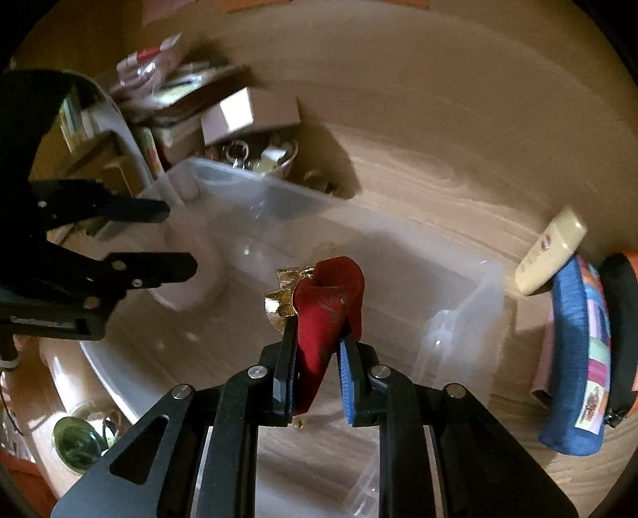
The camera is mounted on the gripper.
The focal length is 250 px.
**Question:** Estimate how far from the lens the red pouch at column 328, row 309 is. Report lengths in cm.
**Answer:** 9.8

**Question:** Quick sanity check: the gold ornament at column 285, row 297 more than 6.8cm out from the camera? Yes or no?
**Answer:** yes

**Question:** Of the spot at column 255, row 371 and the spot at column 462, row 90, which sits deeper in the scene?
**Answer:** spot at column 462, row 90

**Question:** Range to the spot at column 421, row 254, in cm?
**Answer:** 13.9

**Question:** The spot at column 420, row 117 is further than the spot at column 302, row 427 by how much, in cm?
**Answer:** 4.1

**Question:** Estimate the camera's range to the spot at column 221, row 312. Report lengths in cm.
**Answer:** 17.8

**Question:** If you stretched a string from the gold ornament at column 285, row 297 straight to the spot at column 420, row 117, how long would it be, in cm?
**Answer:** 18.5

